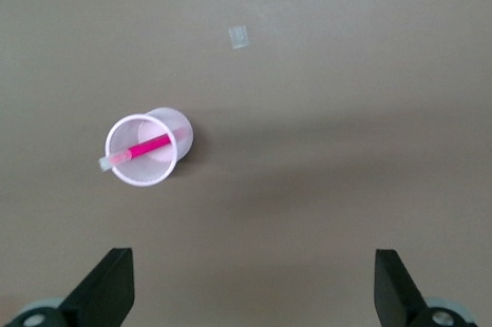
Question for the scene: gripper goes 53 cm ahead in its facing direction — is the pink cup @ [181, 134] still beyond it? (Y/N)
N
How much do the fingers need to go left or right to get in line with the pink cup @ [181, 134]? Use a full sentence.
The lateral offset of the pink cup @ [181, 134] from the gripper fingertips is 12.5 cm left.
